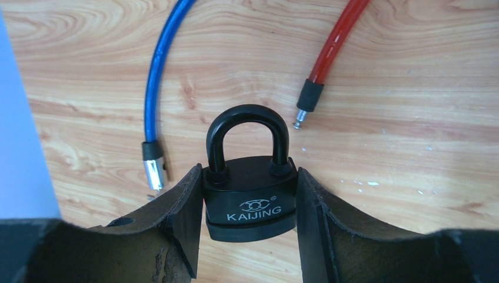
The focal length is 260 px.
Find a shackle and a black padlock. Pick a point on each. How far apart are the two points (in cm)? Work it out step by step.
Shackle: pixel (245, 113), depth ≈ 11.5 cm
Black padlock: pixel (248, 183), depth ≈ 12.9 cm
Difference across the image ≈ 3.4 cm
Depth difference = 12.9 - 11.5 = 1.4 cm
Straight-line distance = √(difference across the image² + depth difference²) = √(3.4² + 1.4²) = 3.7 cm
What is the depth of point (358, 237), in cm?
6.1
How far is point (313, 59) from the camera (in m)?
0.221
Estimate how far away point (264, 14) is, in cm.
22.6
